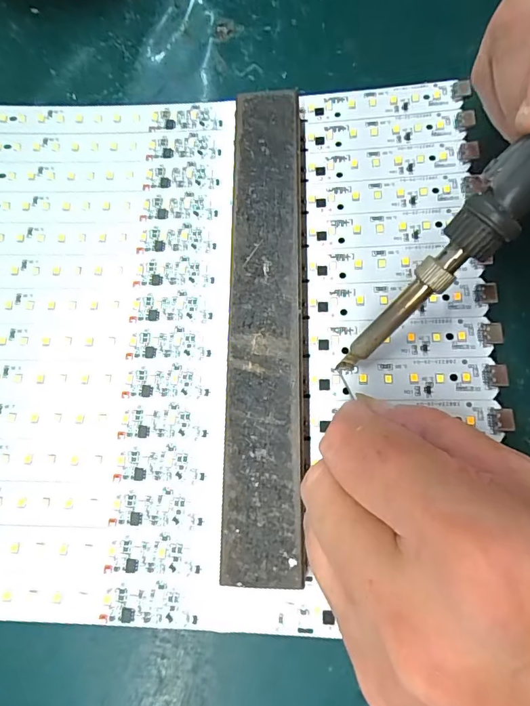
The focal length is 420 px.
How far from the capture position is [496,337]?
0.168 metres

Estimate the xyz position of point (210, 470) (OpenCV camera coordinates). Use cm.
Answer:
(-2.2, 4.8, 17.3)

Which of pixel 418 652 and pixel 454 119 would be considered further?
pixel 454 119

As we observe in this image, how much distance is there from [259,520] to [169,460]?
0.047m

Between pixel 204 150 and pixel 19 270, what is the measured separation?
10.7cm

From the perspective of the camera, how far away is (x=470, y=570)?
8.2 cm

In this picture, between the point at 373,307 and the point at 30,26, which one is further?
the point at 30,26

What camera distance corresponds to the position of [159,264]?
197 mm

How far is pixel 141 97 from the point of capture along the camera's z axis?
0.224m

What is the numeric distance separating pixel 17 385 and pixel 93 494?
0.060 metres

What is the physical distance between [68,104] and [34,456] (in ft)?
0.588

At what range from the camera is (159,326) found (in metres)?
0.190

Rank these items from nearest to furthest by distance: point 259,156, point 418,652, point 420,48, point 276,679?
point 418,652 → point 276,679 → point 259,156 → point 420,48

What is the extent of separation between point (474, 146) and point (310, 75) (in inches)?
3.81

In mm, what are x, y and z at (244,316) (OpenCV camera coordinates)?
(-8, -15, 171)

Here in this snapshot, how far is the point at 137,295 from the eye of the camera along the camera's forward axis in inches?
7.65

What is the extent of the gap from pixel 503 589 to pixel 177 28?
28.7 cm

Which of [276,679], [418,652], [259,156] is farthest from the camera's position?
[259,156]

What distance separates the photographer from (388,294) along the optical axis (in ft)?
0.599

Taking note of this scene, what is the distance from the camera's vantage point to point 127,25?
237mm

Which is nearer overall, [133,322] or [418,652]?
[418,652]

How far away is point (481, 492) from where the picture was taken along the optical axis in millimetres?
91

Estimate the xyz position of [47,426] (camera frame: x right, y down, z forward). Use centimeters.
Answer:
(-9.3, 3.1, 18.1)
